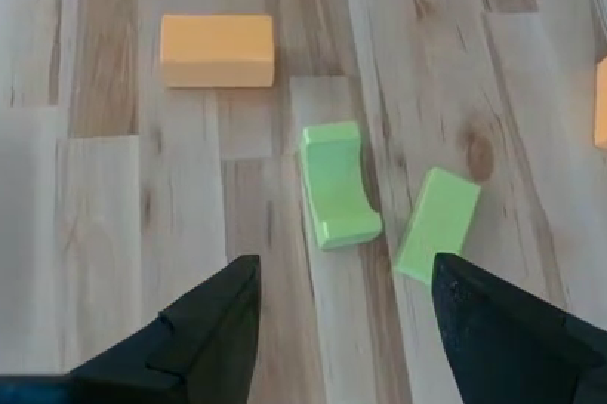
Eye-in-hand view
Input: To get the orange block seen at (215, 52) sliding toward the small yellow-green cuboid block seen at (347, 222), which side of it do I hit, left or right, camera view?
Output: left
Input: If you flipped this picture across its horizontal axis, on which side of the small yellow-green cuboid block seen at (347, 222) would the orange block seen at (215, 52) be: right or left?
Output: left
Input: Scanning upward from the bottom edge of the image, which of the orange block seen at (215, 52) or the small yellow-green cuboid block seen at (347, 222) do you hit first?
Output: the small yellow-green cuboid block
